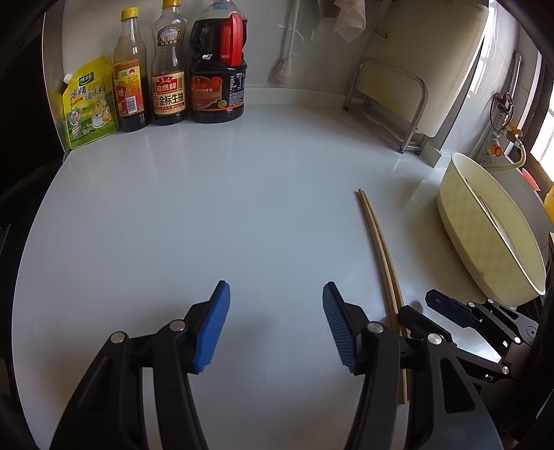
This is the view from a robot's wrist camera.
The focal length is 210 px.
How far from the camera would you say the spot at pixel column 358, row 380 is, in mm? Tell me briefly.
Answer: It's about 120 millimeters away.
Check whether the distance from the camera to the spot at pixel column 179, row 82 exceeds 630 millimeters. Answer yes or no.
Answer: no
Quick one: the spot at pixel column 360, row 302 or the spot at pixel column 207, row 397, which is farther out from the camera? Tell me briefly.
Answer: The spot at pixel column 360, row 302 lies farther out.
I want to know how far the spot at pixel column 138, row 354 is from the camera. I need it in mm. Tell me briefly.
Answer: Somewhere near 61 millimeters.
If I'm looking through this camera, how far away is the spot at pixel column 423, row 318, in mm? Tell me briefly.
Answer: The depth is 121 millimeters.
So how far is the spot at pixel column 423, row 318 from the spot at pixel column 207, row 397, in mm? Tell me briefly.
Answer: Approximately 163 millimeters.
